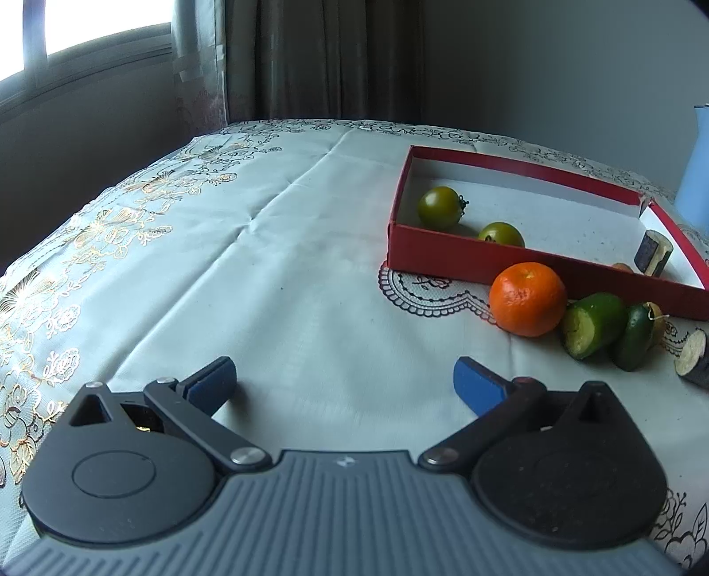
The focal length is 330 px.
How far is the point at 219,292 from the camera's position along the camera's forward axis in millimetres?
202

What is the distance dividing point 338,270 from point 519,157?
1.296 feet

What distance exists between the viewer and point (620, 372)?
14.2cm

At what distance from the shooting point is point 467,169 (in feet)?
1.081

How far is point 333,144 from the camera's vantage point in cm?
44.4

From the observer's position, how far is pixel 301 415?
0.450 ft

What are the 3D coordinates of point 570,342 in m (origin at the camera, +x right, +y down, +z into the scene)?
(0.127, 0.034, 0.154)

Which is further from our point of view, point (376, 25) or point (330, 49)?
point (376, 25)

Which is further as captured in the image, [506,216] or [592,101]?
[592,101]

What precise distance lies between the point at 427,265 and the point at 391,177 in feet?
0.566

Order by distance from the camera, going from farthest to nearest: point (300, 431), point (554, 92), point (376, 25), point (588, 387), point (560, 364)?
1. point (376, 25)
2. point (554, 92)
3. point (560, 364)
4. point (300, 431)
5. point (588, 387)

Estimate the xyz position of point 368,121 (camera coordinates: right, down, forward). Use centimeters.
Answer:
(4.1, -30.8, 58.2)

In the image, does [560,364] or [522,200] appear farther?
[522,200]

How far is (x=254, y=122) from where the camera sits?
62.3 cm

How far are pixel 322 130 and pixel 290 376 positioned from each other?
45.4 centimetres

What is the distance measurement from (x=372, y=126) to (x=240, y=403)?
20.87 inches

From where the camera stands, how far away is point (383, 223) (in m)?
0.264

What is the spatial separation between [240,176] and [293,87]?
502mm

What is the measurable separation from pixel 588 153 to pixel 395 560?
125.4 centimetres

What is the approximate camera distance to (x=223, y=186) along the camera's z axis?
33.7 centimetres

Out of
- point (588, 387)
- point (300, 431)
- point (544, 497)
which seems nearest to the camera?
point (544, 497)

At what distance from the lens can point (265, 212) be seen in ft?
0.928

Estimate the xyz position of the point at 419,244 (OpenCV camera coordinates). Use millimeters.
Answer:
(45, -23, 197)
